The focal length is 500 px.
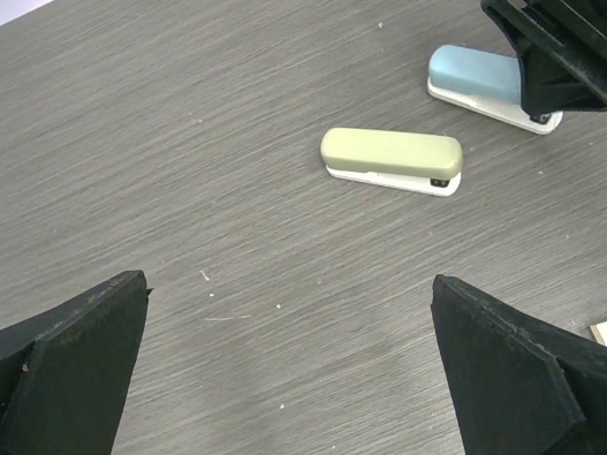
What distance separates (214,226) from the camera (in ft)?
1.367

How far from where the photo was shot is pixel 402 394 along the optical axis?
34.9 centimetres

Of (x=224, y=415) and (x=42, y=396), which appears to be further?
(x=224, y=415)

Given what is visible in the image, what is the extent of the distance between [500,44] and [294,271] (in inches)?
10.22

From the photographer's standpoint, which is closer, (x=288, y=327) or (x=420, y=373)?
(x=420, y=373)

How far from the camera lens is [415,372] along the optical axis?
1.154 ft

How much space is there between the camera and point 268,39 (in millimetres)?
468

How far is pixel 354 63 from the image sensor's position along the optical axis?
1.448 ft

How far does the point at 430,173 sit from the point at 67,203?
32.3 cm

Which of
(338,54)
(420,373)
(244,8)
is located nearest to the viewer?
(420,373)

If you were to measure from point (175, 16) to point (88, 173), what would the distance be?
183mm

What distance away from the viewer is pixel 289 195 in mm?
413

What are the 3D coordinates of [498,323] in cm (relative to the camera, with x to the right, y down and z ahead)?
(4.0, 2.0, 10.2)

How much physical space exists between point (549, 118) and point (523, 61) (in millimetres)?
88

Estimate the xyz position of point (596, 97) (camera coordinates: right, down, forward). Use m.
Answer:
(0.177, -0.079, 0.300)

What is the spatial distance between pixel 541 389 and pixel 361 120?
0.359 m

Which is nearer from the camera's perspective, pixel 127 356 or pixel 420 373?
pixel 127 356

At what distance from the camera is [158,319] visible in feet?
1.311

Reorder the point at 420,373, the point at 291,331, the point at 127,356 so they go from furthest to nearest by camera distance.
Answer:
the point at 291,331, the point at 420,373, the point at 127,356

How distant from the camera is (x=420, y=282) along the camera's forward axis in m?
0.371

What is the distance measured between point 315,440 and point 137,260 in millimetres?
204

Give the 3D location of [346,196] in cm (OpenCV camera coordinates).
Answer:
(3.4, -2.5, 40.3)

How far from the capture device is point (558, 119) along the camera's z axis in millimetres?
378
